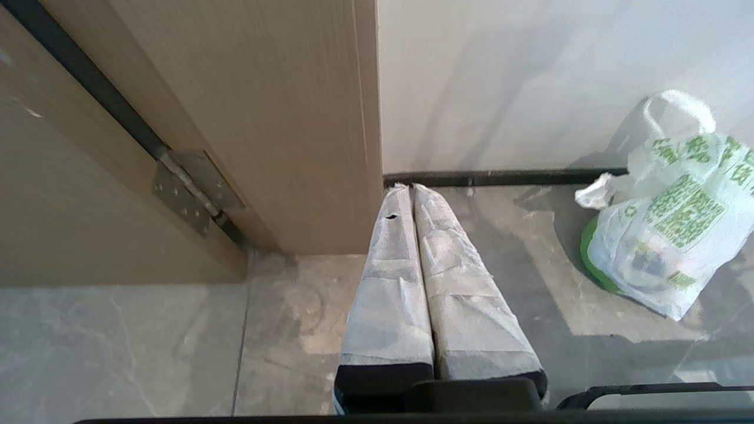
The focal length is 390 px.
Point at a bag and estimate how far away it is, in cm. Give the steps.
Location: (671, 227)
Endpoints: (606, 288), (724, 134)
Size in the image = √((724 − 606)² + (288 − 134)²) = 194 px
Physical size ≈ 30.1 cm
Depth = focal length × physical size / size in the image = 390 × 30.1 / 194 = 60.5 cm
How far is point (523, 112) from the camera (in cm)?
62.4
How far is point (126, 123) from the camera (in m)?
0.399
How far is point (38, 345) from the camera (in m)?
0.699
